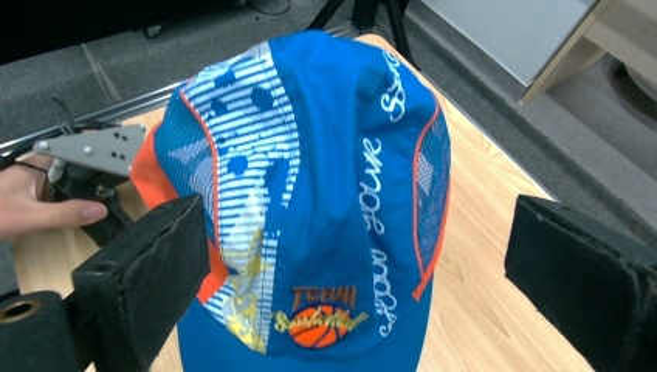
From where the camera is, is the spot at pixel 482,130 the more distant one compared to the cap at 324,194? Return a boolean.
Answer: True
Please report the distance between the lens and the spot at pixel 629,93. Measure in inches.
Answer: That's 59.6 inches.
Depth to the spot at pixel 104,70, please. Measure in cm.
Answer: About 131.8 centimeters from the camera.
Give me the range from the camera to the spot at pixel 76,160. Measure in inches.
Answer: 10.4 inches or so.
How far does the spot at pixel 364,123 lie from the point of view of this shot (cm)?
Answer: It's 16.0 centimeters away.
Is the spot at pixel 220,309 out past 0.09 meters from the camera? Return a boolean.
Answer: True
